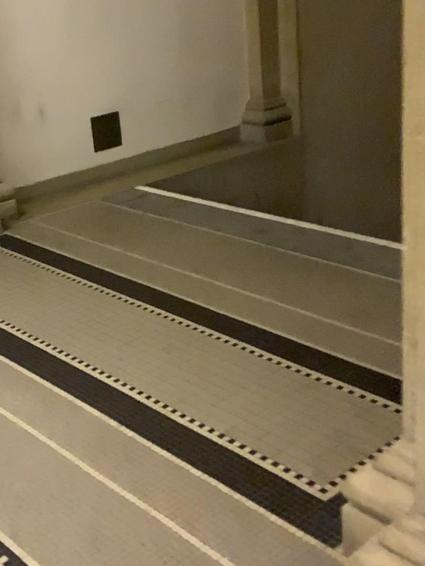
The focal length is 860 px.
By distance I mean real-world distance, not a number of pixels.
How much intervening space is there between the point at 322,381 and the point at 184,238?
148cm

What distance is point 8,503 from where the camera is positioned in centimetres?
215

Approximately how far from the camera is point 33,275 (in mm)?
3628

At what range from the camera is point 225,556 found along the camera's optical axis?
1.92 metres

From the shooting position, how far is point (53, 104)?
471cm

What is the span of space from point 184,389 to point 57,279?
1142 millimetres

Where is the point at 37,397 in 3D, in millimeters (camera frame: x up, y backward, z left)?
(-355, -2654, 542)

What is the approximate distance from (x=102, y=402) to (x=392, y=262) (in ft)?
4.78

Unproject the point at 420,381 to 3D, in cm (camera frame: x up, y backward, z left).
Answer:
(-18, -159, -37)

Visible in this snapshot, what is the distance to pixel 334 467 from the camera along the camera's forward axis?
87.9 inches

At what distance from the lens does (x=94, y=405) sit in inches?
102

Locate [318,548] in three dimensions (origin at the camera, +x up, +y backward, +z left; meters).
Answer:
(-0.58, -1.93, -0.23)

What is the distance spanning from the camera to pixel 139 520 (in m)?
2.06

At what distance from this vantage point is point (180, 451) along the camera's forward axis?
2330 mm

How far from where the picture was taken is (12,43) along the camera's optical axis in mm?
4435
